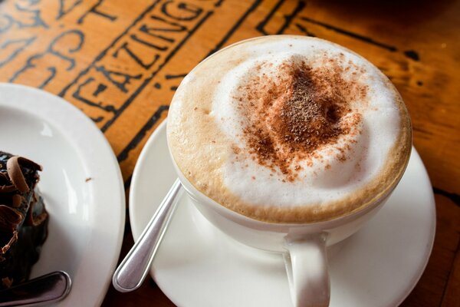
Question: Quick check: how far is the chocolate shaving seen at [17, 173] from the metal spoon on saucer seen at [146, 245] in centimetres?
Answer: About 6.8cm

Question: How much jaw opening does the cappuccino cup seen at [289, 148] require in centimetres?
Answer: About 10.0cm

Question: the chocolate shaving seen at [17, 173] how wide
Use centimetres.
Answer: About 1.2cm

